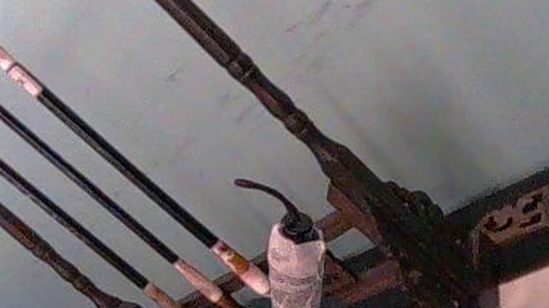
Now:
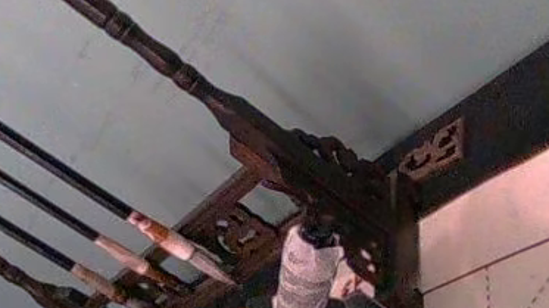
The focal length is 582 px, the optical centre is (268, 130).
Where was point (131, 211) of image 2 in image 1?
[217, 240]
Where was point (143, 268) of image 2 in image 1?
[216, 296]
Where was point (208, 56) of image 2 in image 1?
[297, 95]
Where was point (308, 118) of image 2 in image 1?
[389, 166]
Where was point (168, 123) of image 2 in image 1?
[246, 153]
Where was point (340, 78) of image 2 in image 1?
[426, 132]
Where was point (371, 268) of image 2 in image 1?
out of view
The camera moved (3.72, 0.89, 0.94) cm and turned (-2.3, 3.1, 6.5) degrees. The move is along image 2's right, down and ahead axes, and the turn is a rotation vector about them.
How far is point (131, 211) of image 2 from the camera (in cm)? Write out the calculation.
In image 1: (217, 240)
Lens distortion: small
Corrected for the turn = (217, 240) rotated by (2.3, -3.1, -6.5) degrees = (197, 223)
Shift in x = 197 - 131 = 66 px
Pixels from centre = 197 - 268 = -71 px
Depth = (focal length · move right - pixels from centre · move ahead) / shift = (582 · 3.72 - (-71) · 0.94) / 66 = (2165.04 - (-66.74)) / 66 = 2231.78 / 66 = 33.8 cm
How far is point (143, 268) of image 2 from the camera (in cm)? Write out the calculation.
In image 1: (216, 296)
Lens distortion: small
Corrected for the turn = (216, 296) rotated by (2.3, -3.1, -6.5) degrees = (203, 278)
Shift in x = 203 - 143 = 60 px
Pixels from centre = 203 - 268 = -65 px
Depth = (focal length · move right - pixels from centre · move ahead) / shift = (582 · 3.72 - (-65) · 0.94) / 60 = (2165.04 - (-61.1)) / 60 = 2226.14 / 60 = 37.1 cm
